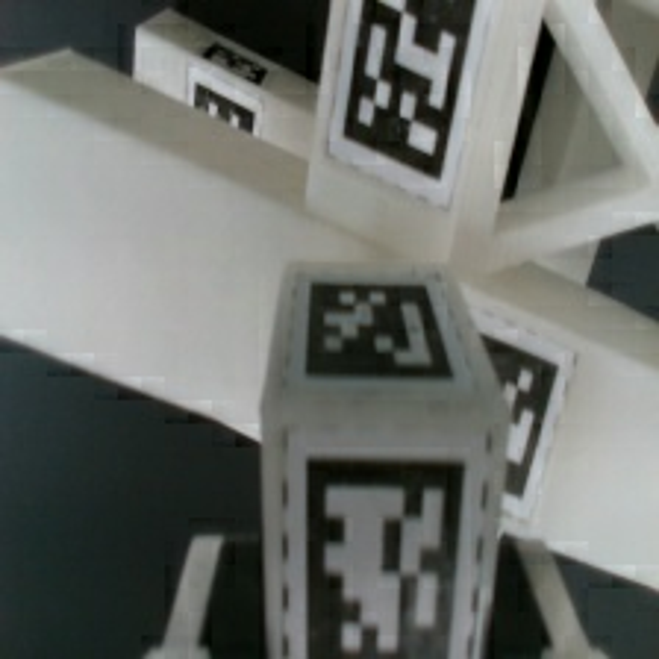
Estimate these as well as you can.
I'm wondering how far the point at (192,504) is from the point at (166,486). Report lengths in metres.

0.013m

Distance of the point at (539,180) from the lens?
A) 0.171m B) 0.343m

A)

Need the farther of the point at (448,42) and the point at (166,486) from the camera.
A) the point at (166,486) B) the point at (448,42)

A)

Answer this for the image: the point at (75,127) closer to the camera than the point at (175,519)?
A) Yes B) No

A)

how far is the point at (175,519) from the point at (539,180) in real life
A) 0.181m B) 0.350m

A)

